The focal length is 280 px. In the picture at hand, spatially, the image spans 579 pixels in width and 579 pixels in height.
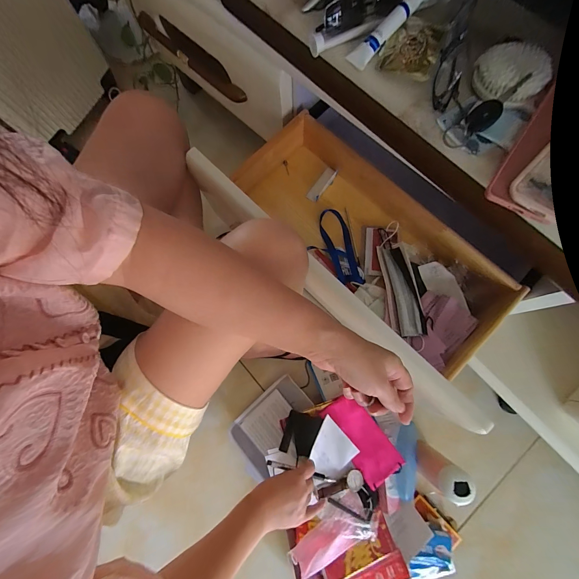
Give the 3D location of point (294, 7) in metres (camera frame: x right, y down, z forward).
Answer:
(0.008, -0.405, 0.398)

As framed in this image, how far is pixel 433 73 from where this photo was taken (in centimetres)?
34.3

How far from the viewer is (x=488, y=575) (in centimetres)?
60.0

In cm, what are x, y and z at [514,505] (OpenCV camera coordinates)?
(50.0, 48.0, 61.6)

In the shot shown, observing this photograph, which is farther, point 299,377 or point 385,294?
point 299,377

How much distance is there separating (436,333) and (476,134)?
312mm

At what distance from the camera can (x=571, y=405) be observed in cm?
51.4

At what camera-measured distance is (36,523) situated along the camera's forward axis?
0.586 ft

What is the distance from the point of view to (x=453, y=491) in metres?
0.49

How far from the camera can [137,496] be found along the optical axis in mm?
331

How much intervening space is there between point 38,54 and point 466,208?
45.62 inches

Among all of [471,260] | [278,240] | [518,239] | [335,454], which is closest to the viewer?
[278,240]

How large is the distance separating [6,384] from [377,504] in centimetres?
67.4

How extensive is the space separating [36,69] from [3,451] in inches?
39.48

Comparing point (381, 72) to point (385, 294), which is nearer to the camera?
point (381, 72)

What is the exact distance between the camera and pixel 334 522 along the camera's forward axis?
534 mm

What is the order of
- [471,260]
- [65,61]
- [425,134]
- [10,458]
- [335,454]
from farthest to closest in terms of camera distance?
[65,61] > [335,454] > [471,260] > [425,134] > [10,458]

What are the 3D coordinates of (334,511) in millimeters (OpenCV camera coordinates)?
(88, 435, 544)

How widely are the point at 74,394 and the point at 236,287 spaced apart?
0.505 feet

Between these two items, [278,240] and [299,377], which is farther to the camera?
[299,377]

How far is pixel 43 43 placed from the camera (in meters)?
0.69

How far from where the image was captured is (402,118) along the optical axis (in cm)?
35.8

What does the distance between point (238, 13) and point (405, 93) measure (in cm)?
31.3
